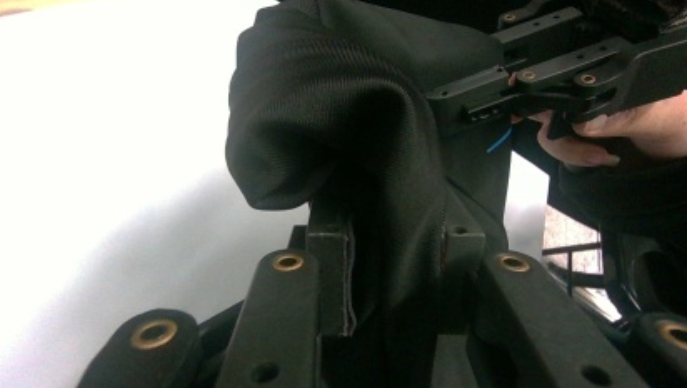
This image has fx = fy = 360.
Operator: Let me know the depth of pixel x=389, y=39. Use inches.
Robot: 6.3in
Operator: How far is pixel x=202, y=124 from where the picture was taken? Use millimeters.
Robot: 298mm
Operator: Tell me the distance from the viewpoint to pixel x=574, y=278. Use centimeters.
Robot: 116.6cm
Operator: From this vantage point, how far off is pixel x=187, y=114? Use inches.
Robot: 11.8in
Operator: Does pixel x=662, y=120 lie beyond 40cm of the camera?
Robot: No
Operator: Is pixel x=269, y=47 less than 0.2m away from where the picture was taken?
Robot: Yes
